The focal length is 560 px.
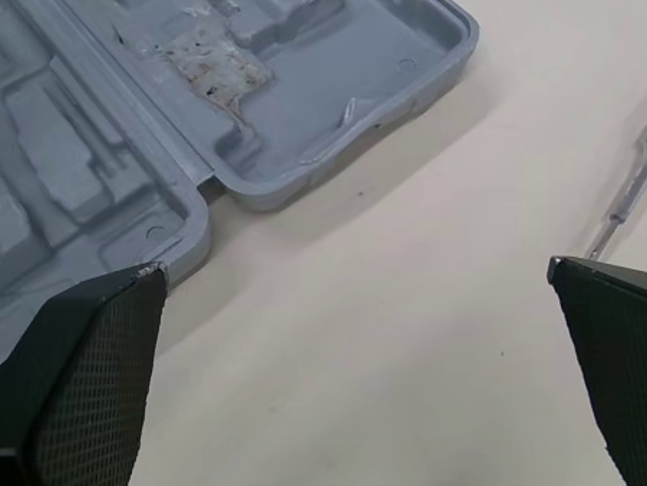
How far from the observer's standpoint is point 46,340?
6.9 cm

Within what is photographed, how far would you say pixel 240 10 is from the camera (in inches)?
9.72

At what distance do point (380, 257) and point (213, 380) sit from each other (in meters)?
0.072

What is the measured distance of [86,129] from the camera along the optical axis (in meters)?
0.213

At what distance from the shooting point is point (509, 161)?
22.2cm

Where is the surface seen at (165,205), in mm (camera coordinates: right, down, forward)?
(-56, -13, 200)

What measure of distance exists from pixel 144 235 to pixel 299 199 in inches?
2.29

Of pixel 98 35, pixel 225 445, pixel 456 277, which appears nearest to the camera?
pixel 225 445

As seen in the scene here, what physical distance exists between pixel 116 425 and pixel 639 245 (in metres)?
0.196

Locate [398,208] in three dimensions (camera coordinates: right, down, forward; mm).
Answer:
(28, -13, 212)

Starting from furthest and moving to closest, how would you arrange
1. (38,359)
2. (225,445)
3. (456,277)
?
(456,277), (225,445), (38,359)

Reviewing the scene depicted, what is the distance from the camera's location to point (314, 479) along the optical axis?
0.578 feet

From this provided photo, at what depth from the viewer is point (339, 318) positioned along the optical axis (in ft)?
0.641

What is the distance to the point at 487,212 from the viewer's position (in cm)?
21.2

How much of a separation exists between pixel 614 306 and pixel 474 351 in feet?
0.368

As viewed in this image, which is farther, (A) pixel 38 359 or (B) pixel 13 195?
(B) pixel 13 195

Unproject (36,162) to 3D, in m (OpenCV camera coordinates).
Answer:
(-0.106, -0.030, 0.205)

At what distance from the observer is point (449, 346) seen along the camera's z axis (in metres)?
0.192

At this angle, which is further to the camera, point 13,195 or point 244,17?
point 244,17

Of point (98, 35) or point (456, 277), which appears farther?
point (98, 35)

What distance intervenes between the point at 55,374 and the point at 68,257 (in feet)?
0.475

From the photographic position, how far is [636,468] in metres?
0.079

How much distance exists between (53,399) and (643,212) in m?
0.215
